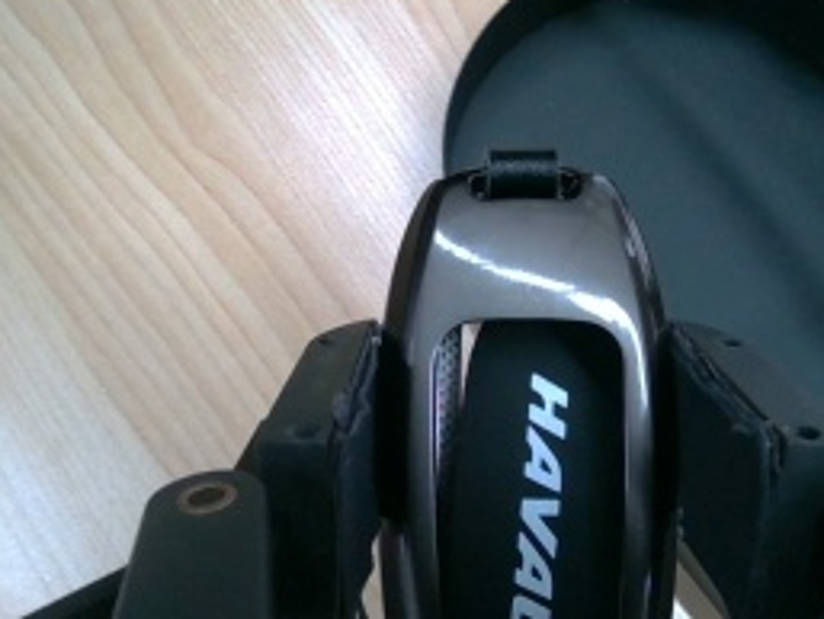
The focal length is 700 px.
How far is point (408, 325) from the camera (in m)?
0.09
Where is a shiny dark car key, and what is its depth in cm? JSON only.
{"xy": [527, 495], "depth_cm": 8.8}
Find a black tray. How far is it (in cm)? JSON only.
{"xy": [713, 81], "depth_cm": 24.4}
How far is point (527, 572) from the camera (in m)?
0.09
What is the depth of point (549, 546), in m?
0.09
